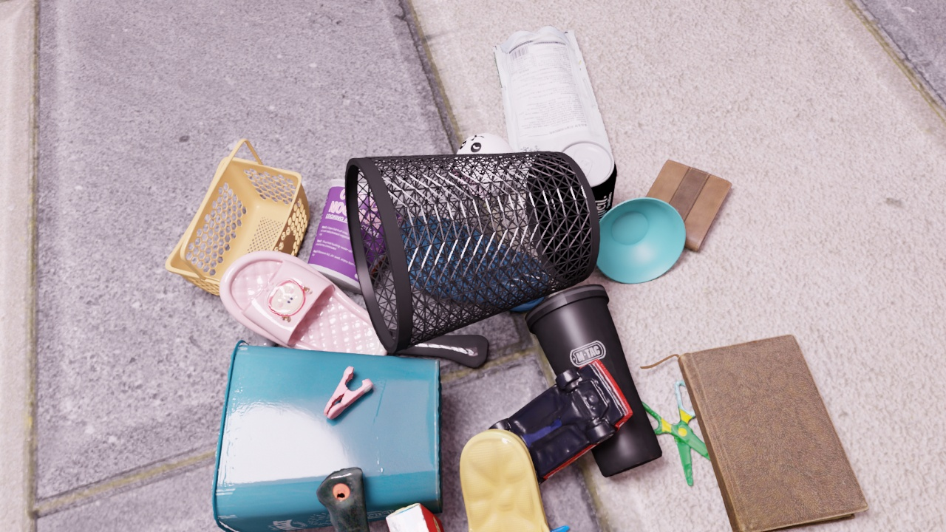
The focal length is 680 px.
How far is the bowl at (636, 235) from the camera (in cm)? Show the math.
Opposite edges: (600, 240), (685, 240)
Physical size parallel to the image plane ≈ 11.2 cm
Size in pixels = 685 - 600 = 85 px
Depth = focal length · physical size / size in pixels = 680 · 11.2 / 85 = 89.6 cm
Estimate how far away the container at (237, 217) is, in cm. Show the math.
Opposite edges: (285, 169), (216, 295)
Physical size parallel to the image plane ≈ 19.2 cm
Size in pixels = √((285 - 216)² + (295 - 169)²) = 144 px
Depth = focal length · physical size / size in pixels = 680 · 19.2 / 144 = 90.7 cm
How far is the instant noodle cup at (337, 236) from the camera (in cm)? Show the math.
Opposite edges: (332, 179), (350, 291)
Physical size parallel to the image plane ≈ 15.4 cm
Size in pixels = √((350 - 332)² + (291 - 179)²) = 113 px
Depth = focal length · physical size / size in pixels = 680 · 15.4 / 113 = 92.7 cm
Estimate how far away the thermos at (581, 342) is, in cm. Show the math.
Opposite edges: (560, 292), (627, 470)
Physical size parallel to the image plane ≈ 22.6 cm
Size in pixels = √((627 - 560)² + (470 - 292)²) = 190 px
Depth = focal length · physical size / size in pixels = 680 · 22.6 / 190 = 80.9 cm
